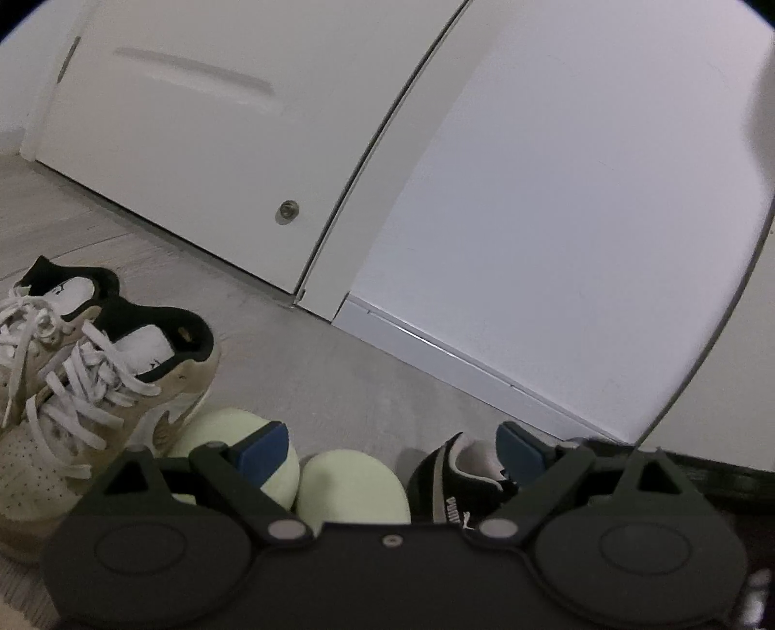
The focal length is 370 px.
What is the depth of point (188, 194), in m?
0.525
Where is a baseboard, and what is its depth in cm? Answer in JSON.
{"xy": [356, 318], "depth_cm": 59.0}
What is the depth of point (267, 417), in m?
0.343
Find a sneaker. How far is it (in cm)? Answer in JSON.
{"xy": [146, 403], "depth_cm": 18.1}
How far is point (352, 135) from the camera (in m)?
0.491
